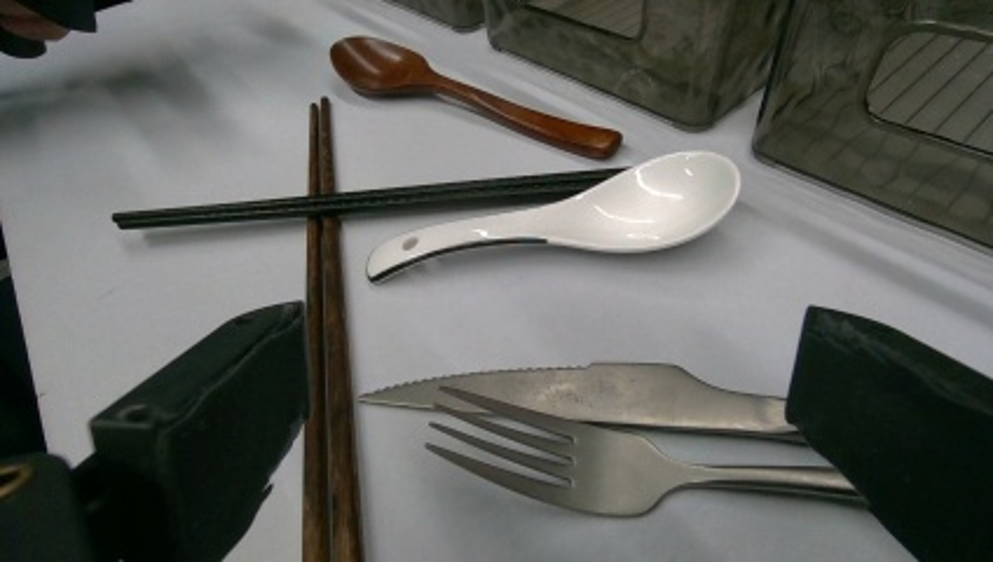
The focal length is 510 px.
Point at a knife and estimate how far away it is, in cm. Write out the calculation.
Location: (586, 392)
Opposite edges: (578, 420), (582, 368)
Size in pixels = sqrt((582 - 578)^2 + (420 - 368)^2) = 52 px
Physical size ≈ 1.6 cm
Distance = focal length * physical size / size in pixels = 510 * 1.6 / 52 = 15.7 cm
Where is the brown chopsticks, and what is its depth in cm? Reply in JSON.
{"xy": [326, 352], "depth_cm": 16.7}
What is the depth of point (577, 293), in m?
0.173
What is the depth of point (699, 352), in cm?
15.2
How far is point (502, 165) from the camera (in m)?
0.225
